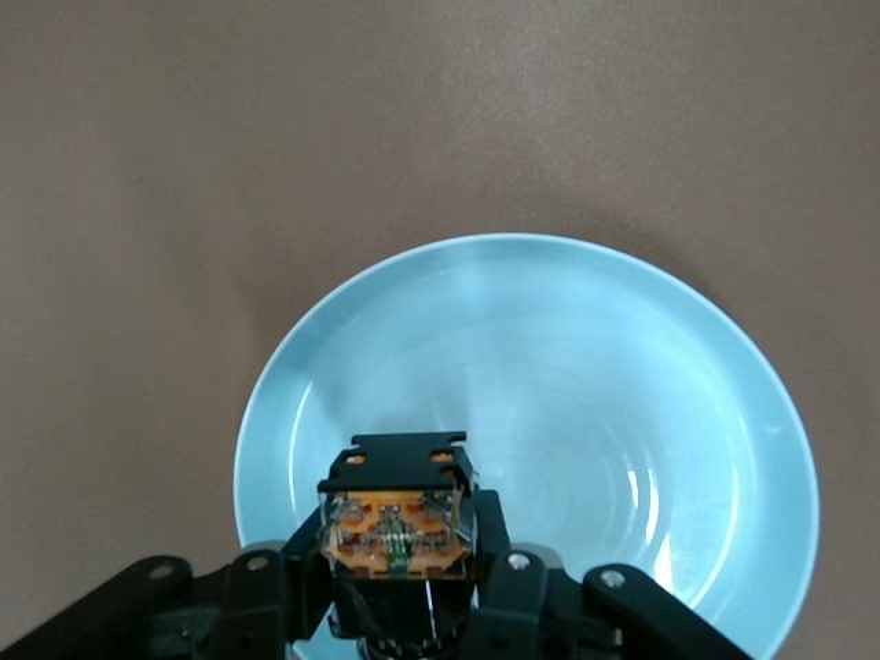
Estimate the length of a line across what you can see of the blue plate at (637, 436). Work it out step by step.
True span ≈ 17.4 cm
Opposite edges: (270, 361), (815, 481)
Apparent span = √((815 − 270)² + (481 − 361)²) = 558 px
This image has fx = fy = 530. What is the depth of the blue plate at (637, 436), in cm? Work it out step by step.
Distance from the camera = focal length × true span ÷ apparent span = 530 × 17.4 ÷ 558 = 16.5 cm
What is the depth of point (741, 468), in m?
0.173
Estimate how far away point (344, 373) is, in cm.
18.7
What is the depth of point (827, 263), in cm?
16.5
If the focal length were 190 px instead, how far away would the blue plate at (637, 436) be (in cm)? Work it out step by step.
Distance from the camera = focal length × true span ÷ apparent span = 190 × 17.4 ÷ 558 = 5.9 cm
